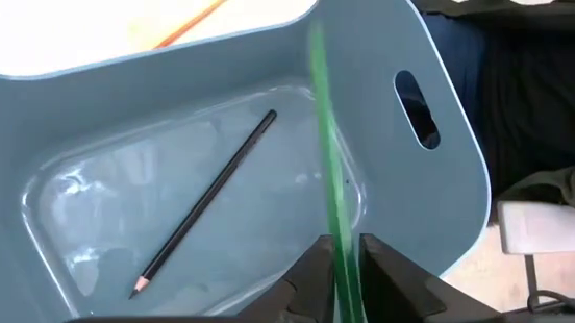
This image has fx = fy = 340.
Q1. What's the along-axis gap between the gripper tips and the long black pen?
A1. About 5.7 inches, forward only.

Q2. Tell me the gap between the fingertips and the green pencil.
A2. About 0.8 inches from the green pencil.

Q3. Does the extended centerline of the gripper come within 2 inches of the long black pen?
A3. no

